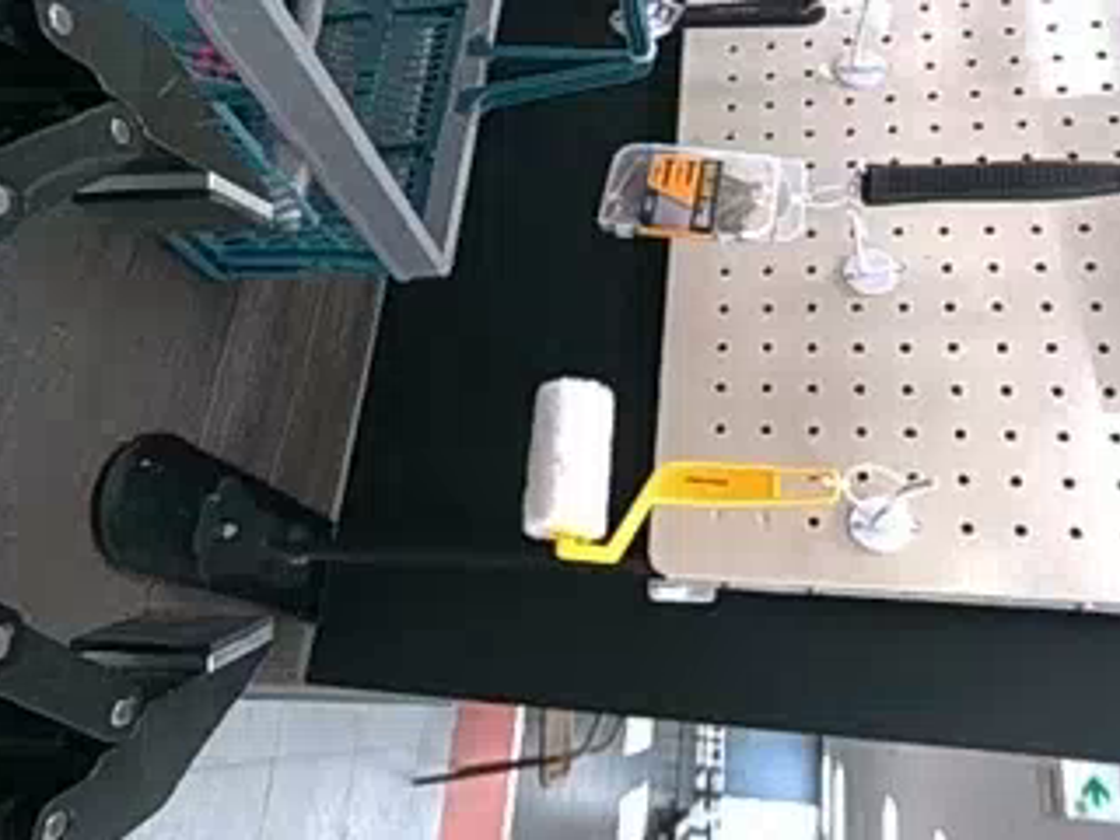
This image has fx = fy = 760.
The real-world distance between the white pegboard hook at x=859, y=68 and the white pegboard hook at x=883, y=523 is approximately 13.6 in.
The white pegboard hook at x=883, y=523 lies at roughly 17.5 in from the camera.
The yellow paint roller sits 15.1 in from the camera.
